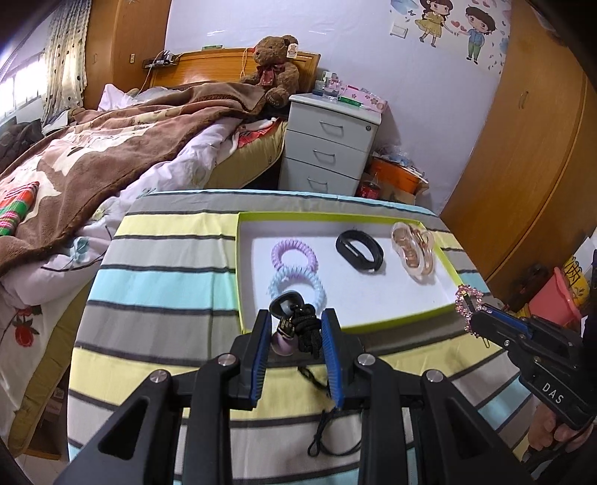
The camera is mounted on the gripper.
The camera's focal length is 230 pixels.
the tray seen at (453, 274) camera distance	26.1 cm.
the striped cloth seen at (161, 261) camera range	22.9 cm.
far object the pendant seen at (286, 317) vs the point at (152, 350)	The point at (152, 350).
point-to-point distance the point at (391, 76)–the striped cloth seen at (161, 261)	142.4 cm.
farther item, the point at (391, 76) vs the point at (352, 257)	The point at (391, 76).
farther one between the point at (298, 401) and the point at (469, 159)	The point at (469, 159).
closer: the point at (163, 281) or the point at (231, 241)	The point at (163, 281).
